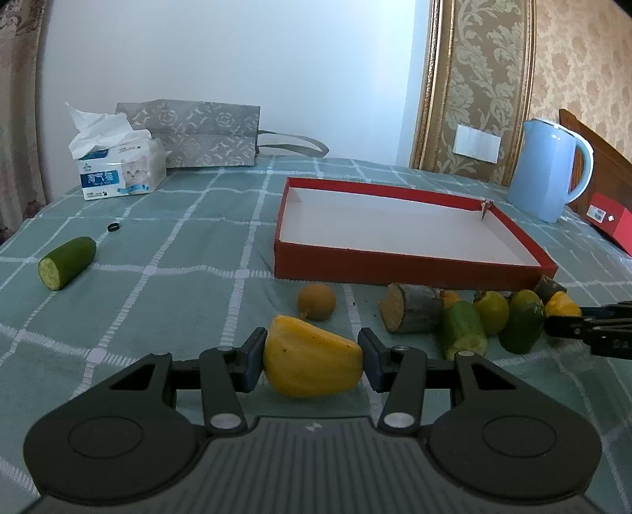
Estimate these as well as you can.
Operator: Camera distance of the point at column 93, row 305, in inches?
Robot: 7.4 inches
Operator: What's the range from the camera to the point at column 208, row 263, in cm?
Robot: 25.9 centimetres
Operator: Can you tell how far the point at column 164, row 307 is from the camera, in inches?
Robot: 8.0 inches
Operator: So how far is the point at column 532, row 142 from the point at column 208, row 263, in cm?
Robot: 70.8 centimetres
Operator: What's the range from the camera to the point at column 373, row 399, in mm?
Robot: 156 millimetres
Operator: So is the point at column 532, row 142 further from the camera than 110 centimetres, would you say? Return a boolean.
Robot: False
